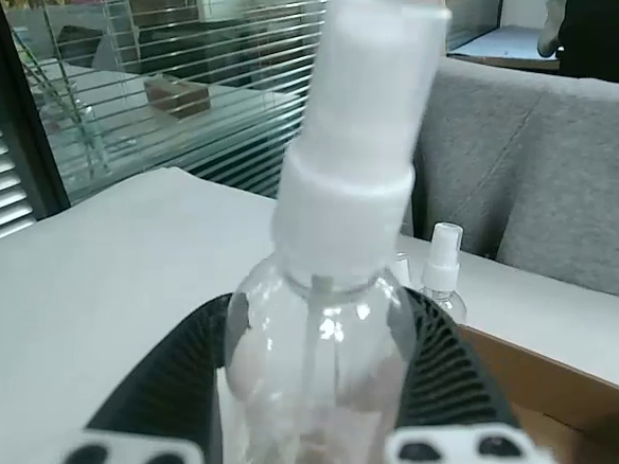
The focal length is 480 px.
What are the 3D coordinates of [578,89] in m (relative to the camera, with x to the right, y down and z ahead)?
(0.233, -0.123, 0.406)

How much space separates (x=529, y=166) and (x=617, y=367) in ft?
0.64

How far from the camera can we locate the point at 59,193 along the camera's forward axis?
2.353 ft

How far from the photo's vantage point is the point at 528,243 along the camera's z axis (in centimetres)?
49.8

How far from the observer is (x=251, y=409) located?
4.33 inches

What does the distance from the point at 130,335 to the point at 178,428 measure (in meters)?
0.42

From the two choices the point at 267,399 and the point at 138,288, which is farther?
the point at 138,288

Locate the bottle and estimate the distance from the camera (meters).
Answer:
(317,361), 0.103 meters

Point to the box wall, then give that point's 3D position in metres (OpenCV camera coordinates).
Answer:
(572,395), at (0.183, 0.114, 0.328)

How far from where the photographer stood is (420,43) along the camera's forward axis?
0.255 feet

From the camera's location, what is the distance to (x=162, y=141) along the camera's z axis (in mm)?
885

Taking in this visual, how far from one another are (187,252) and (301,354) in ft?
1.64

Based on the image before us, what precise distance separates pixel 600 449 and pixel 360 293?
12.49 inches

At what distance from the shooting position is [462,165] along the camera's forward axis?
0.52m

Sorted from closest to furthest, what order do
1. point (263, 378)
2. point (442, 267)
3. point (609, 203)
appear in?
point (263, 378) < point (442, 267) < point (609, 203)

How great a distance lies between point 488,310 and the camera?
452mm

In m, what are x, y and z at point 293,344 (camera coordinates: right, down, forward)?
(-0.003, 0.024, 0.102)

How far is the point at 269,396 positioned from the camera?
0.11 m

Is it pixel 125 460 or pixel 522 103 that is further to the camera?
pixel 522 103
